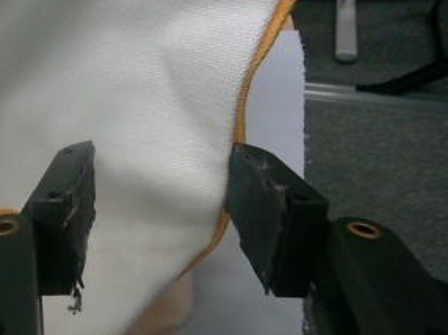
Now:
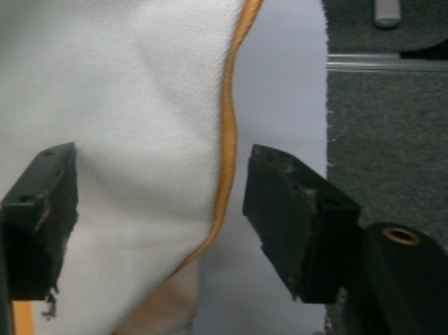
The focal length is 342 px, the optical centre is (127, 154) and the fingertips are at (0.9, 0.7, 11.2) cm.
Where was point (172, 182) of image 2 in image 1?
[184, 187]
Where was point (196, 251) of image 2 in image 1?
[202, 254]
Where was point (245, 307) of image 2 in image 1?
[234, 314]
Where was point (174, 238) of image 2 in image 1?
[182, 242]
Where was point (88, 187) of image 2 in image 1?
[103, 187]
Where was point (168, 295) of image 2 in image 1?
[167, 302]
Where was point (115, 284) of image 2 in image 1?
[124, 285]
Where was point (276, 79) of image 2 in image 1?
[259, 102]
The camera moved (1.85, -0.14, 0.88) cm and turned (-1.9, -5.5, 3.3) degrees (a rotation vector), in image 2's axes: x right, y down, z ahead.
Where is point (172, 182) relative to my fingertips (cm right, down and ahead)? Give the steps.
Same point in image 1: (184, 187)
Lens distortion: small
Without the rotation = (184, 187) rotated by (1.9, 5.5, -3.3) degrees = (220, 172)
Disparity in x = 220 - 172 = 48 px
Pixels from centre = 220 - 127 = 93 px
Depth = (focal length · move right - pixels from centre · move ahead) / disparity = (342 · 1.85 - 93 · 0.88) / 48 = (632.7 - 81.84) / 48 = 550.86 / 48 = 11.5 cm
Right of the camera = (x - centre x) · depth / focal length = (172 - 127) · 11.5 / 342 = 1.5 cm
Down from the camera = (y - centre y) · depth / focal length = (182 - 154) · 11.5 / 342 = 0.9 cm
From the fingertips = (right, down, depth) - fingertips = (1.5, 0.9, 11.5) - (0.9, 0.7, 11.2) = (0.6, 0.2, 0.3) cm
Between the fingers? yes
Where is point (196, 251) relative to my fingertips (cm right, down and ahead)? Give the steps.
Same point in image 1: (202, 254)
Lens distortion: small
Without the rotation = (202, 254) rotated by (1.9, 5.5, -3.3) degrees = (242, 239)
Disparity in x = 242 - 196 = 46 px
Pixels from centre = 242 - 127 = 115 px
Depth = (focal length · move right - pixels from centre · move ahead) / disparity = (342 · 1.85 - 115 · 0.88) / 46 = (632.7 - 101.2) / 46 = 531.5 / 46 = 11.6 cm
Right of the camera = (x - centre x) · depth / focal length = (196 - 127) · 11.6 / 342 = 2.3 cm
Down from the camera = (y - centre y) · depth / focal length = (251 - 154) · 11.6 / 342 = 3.3 cm
From the fingertips = (right, down, depth) - fingertips = (2.3, 3.3, 11.6) - (0.9, 0.7, 11.2) = (1.4, 2.6, 0.4) cm
Between the fingers? no
